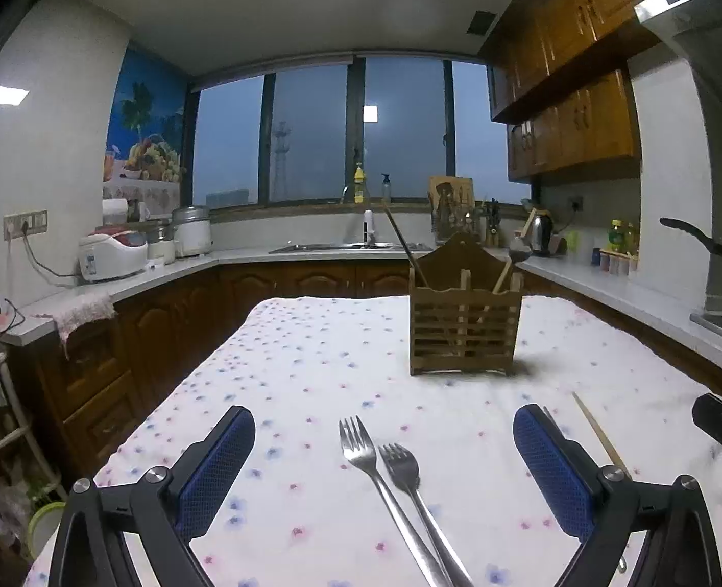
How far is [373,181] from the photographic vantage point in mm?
2312

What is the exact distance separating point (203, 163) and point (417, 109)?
174.5cm

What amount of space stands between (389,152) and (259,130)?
1.027m

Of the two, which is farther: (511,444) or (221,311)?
(221,311)

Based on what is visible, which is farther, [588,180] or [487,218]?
[487,218]

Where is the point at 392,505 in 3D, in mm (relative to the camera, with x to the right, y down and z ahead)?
(24, 174, 223)

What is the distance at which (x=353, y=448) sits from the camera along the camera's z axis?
0.305 m

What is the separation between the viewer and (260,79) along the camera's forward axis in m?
2.074

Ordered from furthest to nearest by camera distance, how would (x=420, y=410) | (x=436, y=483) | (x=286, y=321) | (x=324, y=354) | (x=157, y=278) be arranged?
(x=157, y=278) → (x=286, y=321) → (x=324, y=354) → (x=420, y=410) → (x=436, y=483)

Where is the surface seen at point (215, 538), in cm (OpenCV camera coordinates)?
(-12.3, 19.5, 18.4)

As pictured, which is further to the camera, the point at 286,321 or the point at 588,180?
the point at 588,180

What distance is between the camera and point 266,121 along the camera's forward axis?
2174mm

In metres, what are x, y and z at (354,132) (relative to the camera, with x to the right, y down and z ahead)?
(-0.061, -1.212, 2.206)

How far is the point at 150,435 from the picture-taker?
0.305 metres

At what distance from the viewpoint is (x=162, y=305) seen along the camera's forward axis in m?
1.219

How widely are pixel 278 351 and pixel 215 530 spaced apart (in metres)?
0.376

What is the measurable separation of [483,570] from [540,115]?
206.0 centimetres

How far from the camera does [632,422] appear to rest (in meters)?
0.242

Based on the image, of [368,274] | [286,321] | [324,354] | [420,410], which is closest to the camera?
[420,410]

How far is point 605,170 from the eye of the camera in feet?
3.533

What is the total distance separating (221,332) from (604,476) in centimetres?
190.1

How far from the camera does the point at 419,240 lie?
7.268 feet

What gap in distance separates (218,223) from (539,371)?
7.655 ft
